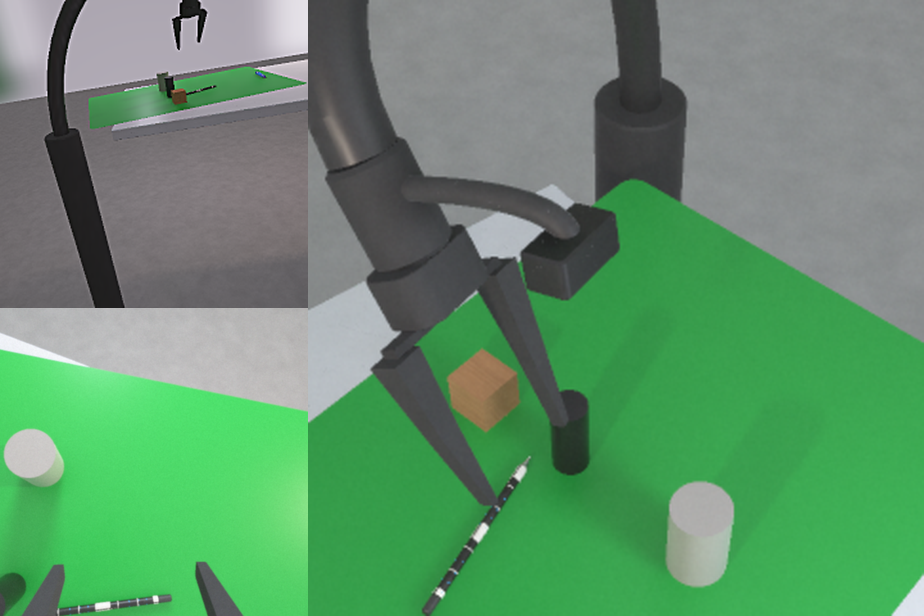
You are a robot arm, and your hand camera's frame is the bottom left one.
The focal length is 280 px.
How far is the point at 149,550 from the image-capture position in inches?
11.67

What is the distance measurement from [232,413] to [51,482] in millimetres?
225

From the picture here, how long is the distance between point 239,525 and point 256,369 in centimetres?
111.4

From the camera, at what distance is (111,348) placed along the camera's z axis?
1156mm

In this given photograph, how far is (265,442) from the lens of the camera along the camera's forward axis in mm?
350

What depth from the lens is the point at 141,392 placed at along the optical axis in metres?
0.332

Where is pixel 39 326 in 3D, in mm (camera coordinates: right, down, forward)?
(-467, -551, 1113)

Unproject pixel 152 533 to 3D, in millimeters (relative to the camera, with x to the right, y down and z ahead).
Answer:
(-2, 76, 301)

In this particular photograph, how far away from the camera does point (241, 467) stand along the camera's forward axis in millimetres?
337

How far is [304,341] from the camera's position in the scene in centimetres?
135.2

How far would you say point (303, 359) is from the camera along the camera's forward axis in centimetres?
133.0

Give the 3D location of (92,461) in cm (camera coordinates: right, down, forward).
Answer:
(-6.8, 0.0, 30.3)

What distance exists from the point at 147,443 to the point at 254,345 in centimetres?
117.9

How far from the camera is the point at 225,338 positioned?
127.4 centimetres

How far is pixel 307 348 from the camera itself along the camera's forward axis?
1347 mm
